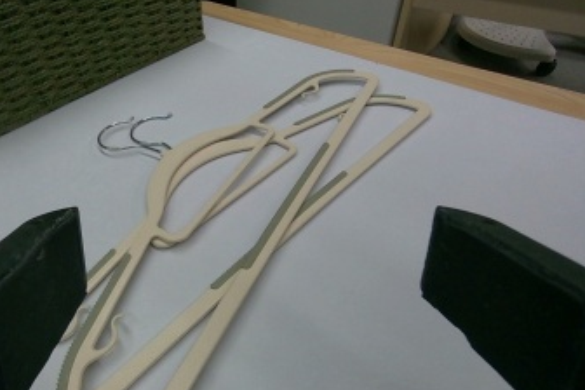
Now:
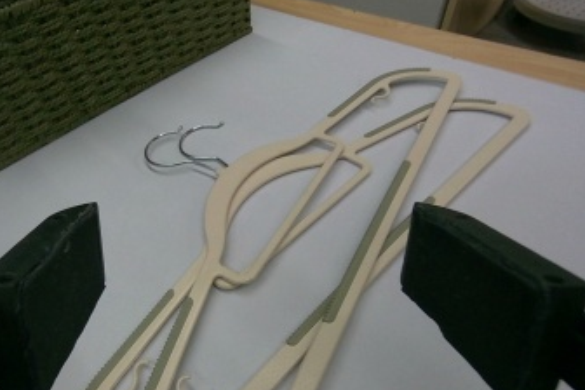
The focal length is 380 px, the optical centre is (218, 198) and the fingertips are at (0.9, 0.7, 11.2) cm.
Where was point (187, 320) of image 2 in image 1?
[124, 271]
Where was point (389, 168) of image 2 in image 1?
[311, 149]
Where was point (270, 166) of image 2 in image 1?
[209, 149]
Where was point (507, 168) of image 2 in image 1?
[409, 149]
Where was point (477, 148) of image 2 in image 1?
[387, 134]
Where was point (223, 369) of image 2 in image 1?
[154, 310]
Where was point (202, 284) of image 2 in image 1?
[141, 243]
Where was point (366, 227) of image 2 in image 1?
[285, 197]
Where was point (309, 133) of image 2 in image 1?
[245, 121]
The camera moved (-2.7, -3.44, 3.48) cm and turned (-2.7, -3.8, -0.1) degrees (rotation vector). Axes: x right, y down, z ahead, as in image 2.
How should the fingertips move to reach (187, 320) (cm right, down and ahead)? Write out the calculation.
Match in image 1: (124, 271)
Lens distortion: small
With the camera's turn undone = (124, 271) rotated by (2.7, 3.8, 0.1) degrees = (151, 252)
Shift in y = 252 - 320 = -68 px
Pixels from centre = 252 - 198 = 54 px
Depth = (focal length · move down - pixels from centre · move ahead) / shift = (380 · (-3.44) - 54 · 3.48) / (-68) = (-1307.2 - 187.92) / (-68) = -1495.12 / (-68) = 22.0 cm
Right of the camera = (x - centre x) · depth / focal length = (187 - 218) · 22.0 / 380 = -1.8 cm
Down from the camera = (y - centre y) · depth / focal length = (320 - 198) · 22.0 / 380 = 7.1 cm
Offset = (right, down, depth) - fingertips = (-1.8, 7.1, 22.0) - (0.9, 0.7, 11.2) = (-2.7, 6.4, 10.8) cm
Between the fingers? no
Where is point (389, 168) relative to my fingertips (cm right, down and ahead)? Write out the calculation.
Match in image 1: (311, 149)
Lens distortion: small
With the camera's turn undone = (311, 149) rotated by (2.7, 3.8, 0.1) degrees = (339, 130)
Shift in x = 339 - 389 = -50 px
Pixels from centre = 339 - 218 = 121 px
Depth = (focal length · move right - pixels from centre · move ahead) / shift = (380 · (-2.7) - 121 · 3.48) / (-50) = (-1026 - 421.08) / (-50) = -1447.08 / (-50) = 28.9 cm
Right of the camera = (x - centre x) · depth / focal length = (389 - 218) · 28.9 / 380 = 13.0 cm
Down from the camera = (y - centre y) · depth / focal length = (168 - 198) · 28.9 / 380 = -2.3 cm
Offset = (right, down, depth) - fingertips = (13.0, -2.3, 28.9) - (0.9, 0.7, 11.2) = (12.1, -3.0, 17.7) cm
Between the fingers? no
